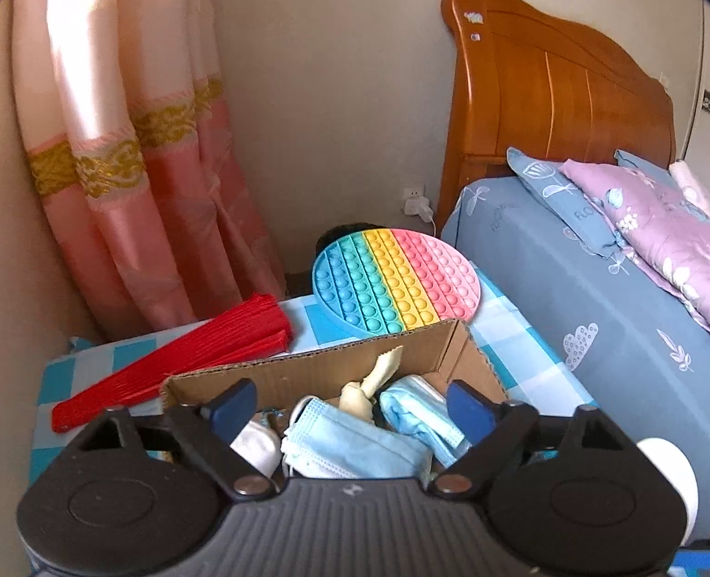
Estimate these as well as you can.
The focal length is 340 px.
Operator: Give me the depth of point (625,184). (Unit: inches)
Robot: 27.0 inches, roughly.
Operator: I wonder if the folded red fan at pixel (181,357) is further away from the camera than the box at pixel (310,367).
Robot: yes
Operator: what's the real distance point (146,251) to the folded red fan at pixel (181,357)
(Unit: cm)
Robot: About 14.3 centimeters.
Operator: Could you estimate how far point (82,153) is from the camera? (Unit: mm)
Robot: Point (82,153) sits about 241 millimeters away.
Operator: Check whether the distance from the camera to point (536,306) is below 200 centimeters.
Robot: yes
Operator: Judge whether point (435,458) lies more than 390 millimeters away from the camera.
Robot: no
